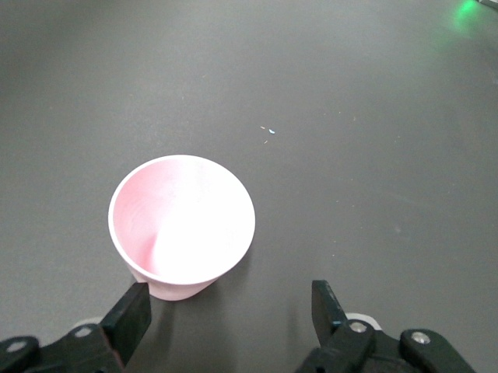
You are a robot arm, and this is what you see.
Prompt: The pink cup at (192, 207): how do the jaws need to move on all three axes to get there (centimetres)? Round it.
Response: Estimate: 3 centimeters to the left, 5 centimeters up and 5 centimeters forward.

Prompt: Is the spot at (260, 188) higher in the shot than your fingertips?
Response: Yes.

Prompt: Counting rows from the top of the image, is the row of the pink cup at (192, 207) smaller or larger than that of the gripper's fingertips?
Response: The row number is smaller for the pink cup at (192, 207).

